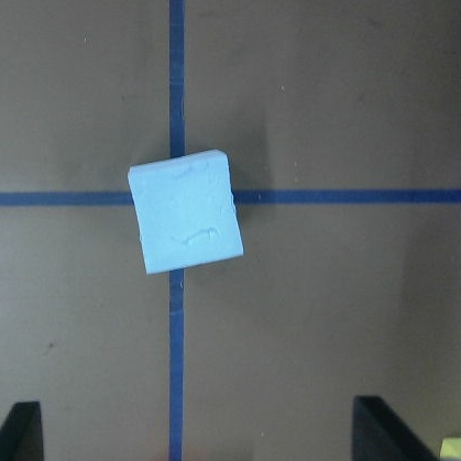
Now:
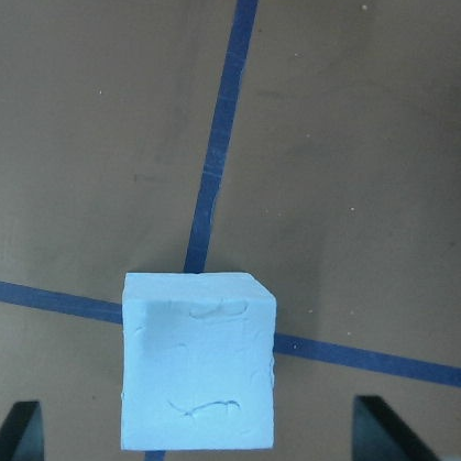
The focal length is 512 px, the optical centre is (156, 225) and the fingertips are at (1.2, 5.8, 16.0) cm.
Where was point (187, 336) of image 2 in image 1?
[173, 192]
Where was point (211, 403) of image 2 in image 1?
[198, 232]
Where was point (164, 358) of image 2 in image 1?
[162, 209]
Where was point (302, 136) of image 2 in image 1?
[236, 41]
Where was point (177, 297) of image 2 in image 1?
[163, 168]
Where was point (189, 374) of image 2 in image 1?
[180, 216]
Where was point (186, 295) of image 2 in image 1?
[168, 166]
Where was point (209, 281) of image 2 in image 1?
[186, 158]
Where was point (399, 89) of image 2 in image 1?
out of view
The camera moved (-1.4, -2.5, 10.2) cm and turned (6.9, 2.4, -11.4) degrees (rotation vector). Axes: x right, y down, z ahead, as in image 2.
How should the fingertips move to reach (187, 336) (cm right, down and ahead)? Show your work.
Match in image 1: (173, 192)
Lens distortion: small
Without the rotation = (173, 192) rotated by (-6.9, -2.4, 11.4) degrees = (152, 255)
Shift in y = 255 − 336 = -81 px
Pixels from centre = 255 − 225 = 30 px
Depth = (focal length × move down − pixels from centre × move ahead) / shift = (512 × (-2.5) − 30 × 10.2) / (-81) = (-1280 − 306) / (-81) = -1586 / (-81) = 19.6 cm
Right of the camera = (x − centre x) × depth / focal length = (187 − 156) × 19.6 / 512 = 1.2 cm
Down from the camera = (y − centre y) × depth / focal length = (336 − 225) × 19.6 / 512 = 4.2 cm
Offset = (right, down, depth) − fingertips = (1.2, 4.2, 19.6) − (1.2, 5.8, 16.0) = (0.0, -1.6, 3.6) cm
Is that point where the fingertips would close? no
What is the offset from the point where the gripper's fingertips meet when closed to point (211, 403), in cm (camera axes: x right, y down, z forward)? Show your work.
Match in image 1: (198, 232)
Lens distortion: small
Without the rotation = (198, 232) rotated by (-6.9, -2.4, 11.4) degrees = (169, 300)
Shift in y = 300 − 403 = -103 px
Pixels from centre = 300 − 225 = 75 px
Depth = (focal length × move down − pixels from centre × move ahead) / shift = (512 × (-2.5) − 75 × 10.2) / (-103) = (-1280 − 765) / (-103) = -2045 / (-103) = 19.9 cm
Right of the camera = (x − centre x) × depth / focal length = (211 − 156) × 19.9 / 512 = 2.1 cm
Down from the camera = (y − centre y) × depth / focal length = (403 − 225) × 19.9 / 512 = 6.9 cm
Offset = (right, down, depth) − fingertips = (2.1, 6.9, 19.9) − (1.2, 5.8, 16.0) = (0.9, 1.1, 3.9) cm
Is that point where the fingertips would close? no
